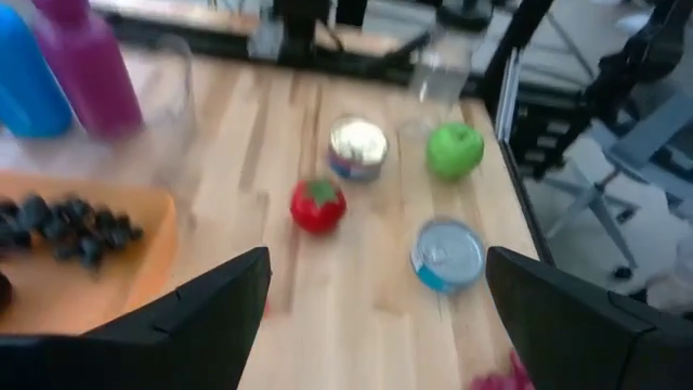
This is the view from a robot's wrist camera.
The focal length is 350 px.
If the green apple were knocked directly away from the red tomato at pixel (318, 204), would it slide toward the left or right edge of the picture?
1. right
2. left

1

If the red tomato at pixel (318, 204) stays put and the green apple is nudged so they separate, which way is the green apple nudged, right or left, as the camera sees it?
1. right
2. left

1

